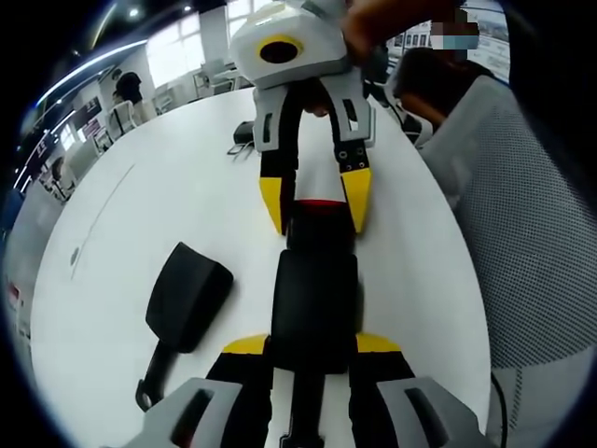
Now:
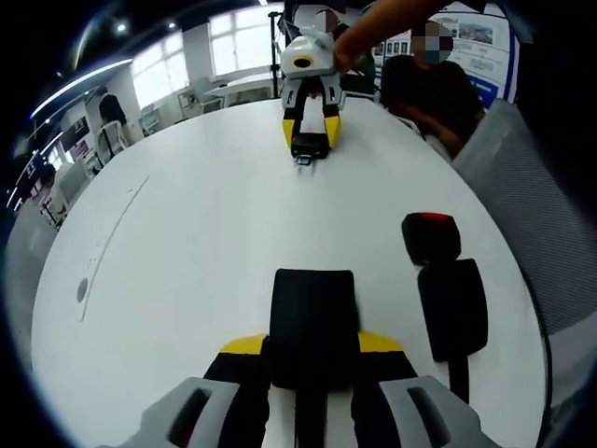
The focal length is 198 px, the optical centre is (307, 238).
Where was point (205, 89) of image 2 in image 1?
[217, 71]
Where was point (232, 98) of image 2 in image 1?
[242, 81]
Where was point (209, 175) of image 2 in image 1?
[175, 159]
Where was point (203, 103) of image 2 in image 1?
[214, 84]
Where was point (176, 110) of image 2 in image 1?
[191, 90]
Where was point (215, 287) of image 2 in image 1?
[146, 249]
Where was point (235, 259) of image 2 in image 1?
[163, 229]
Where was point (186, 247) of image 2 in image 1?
[140, 219]
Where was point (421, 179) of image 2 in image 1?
hidden
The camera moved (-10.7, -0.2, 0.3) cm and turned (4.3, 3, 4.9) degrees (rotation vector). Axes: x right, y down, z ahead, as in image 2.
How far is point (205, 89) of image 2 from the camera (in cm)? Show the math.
Match in image 1: (217, 71)
Lens distortion: too large to triangulate
Depth ≈ 154.4 cm
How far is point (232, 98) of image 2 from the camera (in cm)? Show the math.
Match in image 1: (242, 81)
Lens distortion: too large to triangulate
Depth ≈ 159.1 cm
